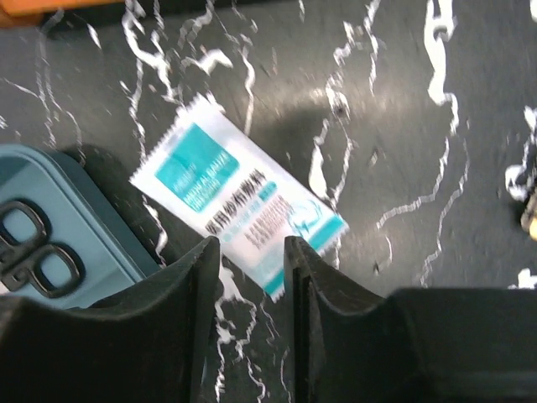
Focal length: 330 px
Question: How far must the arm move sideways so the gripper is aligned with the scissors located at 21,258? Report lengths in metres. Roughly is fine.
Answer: Left: 0.13 m

